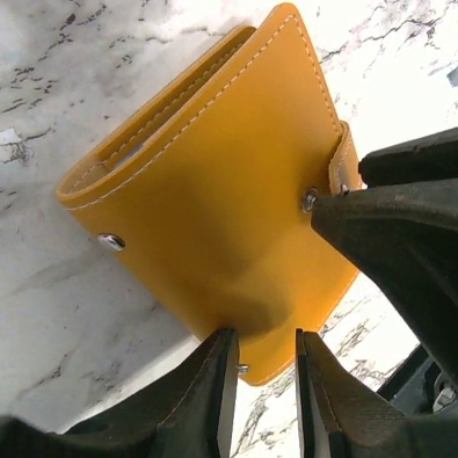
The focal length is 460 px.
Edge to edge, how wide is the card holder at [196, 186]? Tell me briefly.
About 3.1 inches.

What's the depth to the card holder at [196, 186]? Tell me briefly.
Close to 4.5 inches.

